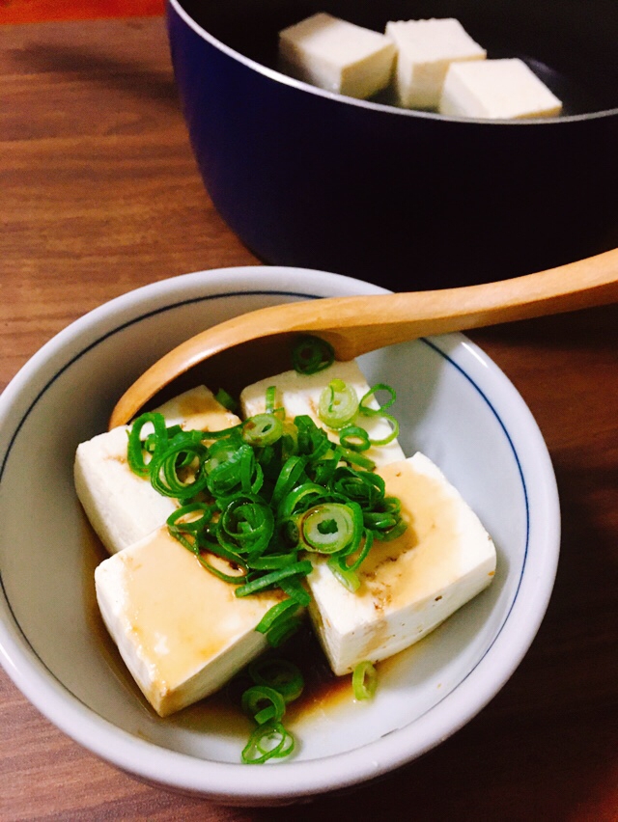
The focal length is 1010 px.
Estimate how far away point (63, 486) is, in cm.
26.9
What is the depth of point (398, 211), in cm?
27.1
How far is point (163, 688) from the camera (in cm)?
22.9
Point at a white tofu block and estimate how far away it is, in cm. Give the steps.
Pixel: (405, 572)
Edge pixels: (331, 667), (463, 499)
Size in the image = √((463 − 331)² + (667 − 499)²) = 214 px
Physical size ≈ 5.2 cm
Depth = focal length × physical size / size in the image = 1010 × 5.2 / 214 = 24.5 cm
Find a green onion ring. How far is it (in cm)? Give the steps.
Pixel: (274, 578)
Edge pixels: (235, 593), (310, 563)
Size in the image = √((310 − 235)² + (593 − 563)²) = 81 px
Physical size ≈ 1.9 cm
Depth = focal length × physical size / size in the image = 1010 × 1.9 / 81 = 23.7 cm
